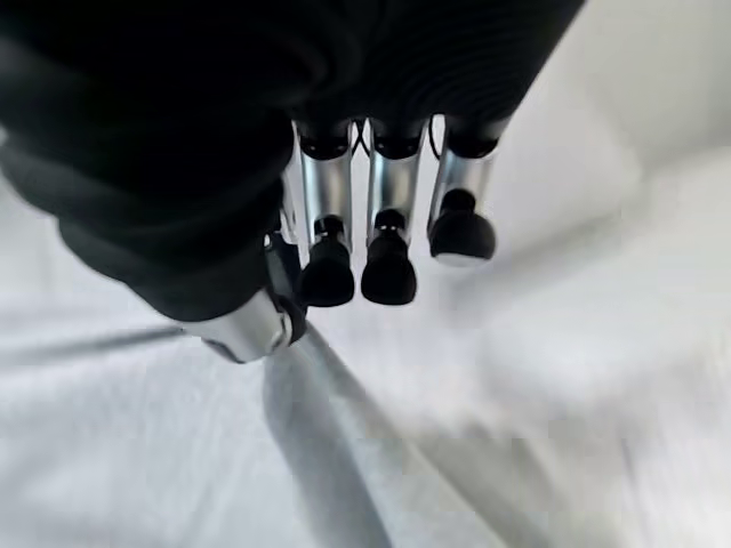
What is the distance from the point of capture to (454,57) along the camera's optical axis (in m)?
0.063

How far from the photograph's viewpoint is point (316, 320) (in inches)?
10.04

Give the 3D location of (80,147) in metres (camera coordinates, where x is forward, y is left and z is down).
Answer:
(0.045, 0.033, -0.018)

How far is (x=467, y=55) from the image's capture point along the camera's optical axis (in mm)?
63

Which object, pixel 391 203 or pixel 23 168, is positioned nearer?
pixel 23 168

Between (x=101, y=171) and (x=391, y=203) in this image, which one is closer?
(x=101, y=171)

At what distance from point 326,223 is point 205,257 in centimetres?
8.3

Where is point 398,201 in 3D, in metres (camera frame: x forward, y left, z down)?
(0.134, -0.019, -0.034)

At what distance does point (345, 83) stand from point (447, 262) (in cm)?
7.0

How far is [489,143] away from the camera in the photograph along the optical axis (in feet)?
0.345

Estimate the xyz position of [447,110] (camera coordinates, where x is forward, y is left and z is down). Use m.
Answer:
(0.077, -0.021, -0.039)

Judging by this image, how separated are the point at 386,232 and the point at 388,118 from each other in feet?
0.206

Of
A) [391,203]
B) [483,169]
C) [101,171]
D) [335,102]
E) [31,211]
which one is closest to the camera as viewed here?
[101,171]

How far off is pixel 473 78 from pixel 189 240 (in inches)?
2.37

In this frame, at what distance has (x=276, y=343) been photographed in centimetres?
11.1

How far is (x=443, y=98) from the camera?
7.3cm

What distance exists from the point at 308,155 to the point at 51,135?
0.089m

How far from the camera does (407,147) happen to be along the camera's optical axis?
0.118m

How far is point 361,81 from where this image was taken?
0.217 ft

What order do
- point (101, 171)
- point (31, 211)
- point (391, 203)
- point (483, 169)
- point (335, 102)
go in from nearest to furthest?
point (101, 171) < point (335, 102) < point (483, 169) < point (391, 203) < point (31, 211)

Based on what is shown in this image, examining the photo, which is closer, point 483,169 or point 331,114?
point 331,114

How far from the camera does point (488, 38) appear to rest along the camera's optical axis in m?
0.061
